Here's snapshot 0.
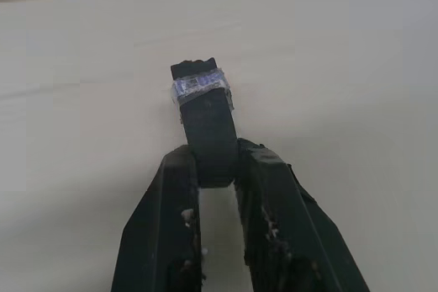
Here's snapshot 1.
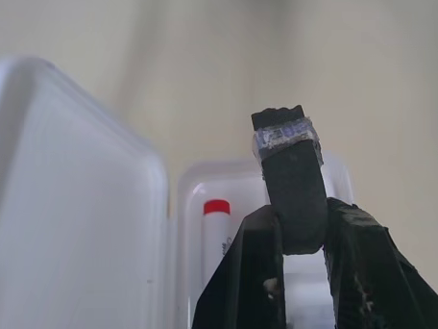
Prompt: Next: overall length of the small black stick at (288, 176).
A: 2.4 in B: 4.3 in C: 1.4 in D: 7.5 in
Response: C: 1.4 in

